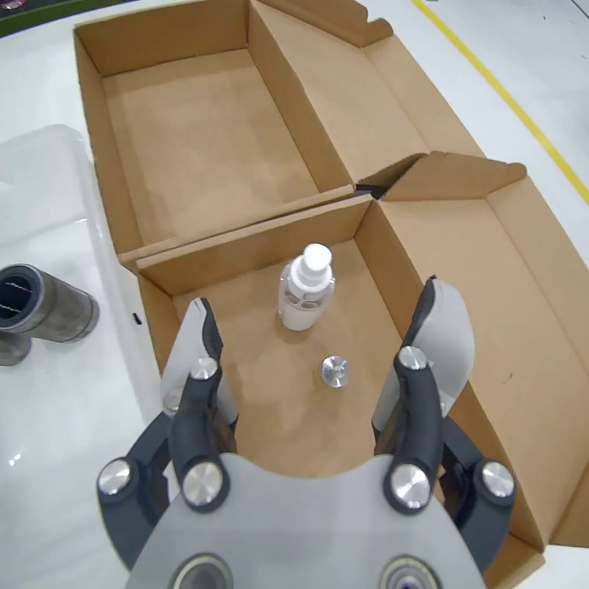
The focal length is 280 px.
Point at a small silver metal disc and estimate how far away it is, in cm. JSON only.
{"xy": [336, 371], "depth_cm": 26.7}
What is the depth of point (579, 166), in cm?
141.9
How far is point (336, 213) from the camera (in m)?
0.262
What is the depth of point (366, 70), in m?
0.415
